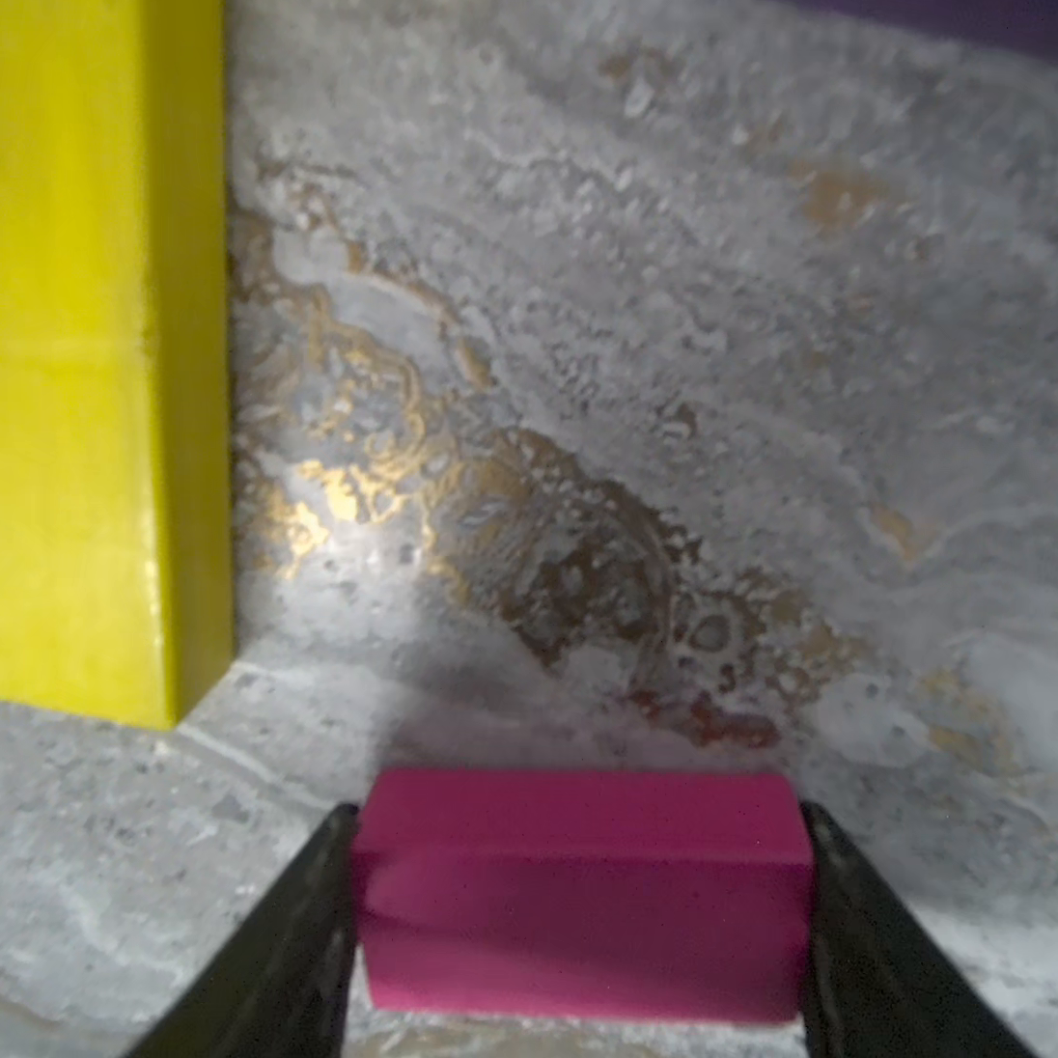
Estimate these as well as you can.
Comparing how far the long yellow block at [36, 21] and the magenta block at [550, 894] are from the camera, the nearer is the long yellow block.
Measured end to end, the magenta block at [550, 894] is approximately six centimetres.
